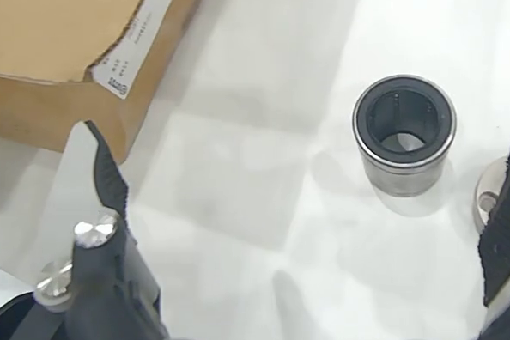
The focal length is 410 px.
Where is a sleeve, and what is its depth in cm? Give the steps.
Position in the image: (405, 166)
Endpoints: (353, 113), (446, 153)
Apparent size = sqrt((446 - 353)**2 + (153 - 113)**2) = 101 px
Physical size ~ 5.1 cm
Distance = focal length * physical size / apparent size = 410 * 5.1 / 101 = 20.7 cm
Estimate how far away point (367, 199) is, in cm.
26.4
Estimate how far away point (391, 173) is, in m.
0.208
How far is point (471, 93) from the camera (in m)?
0.276
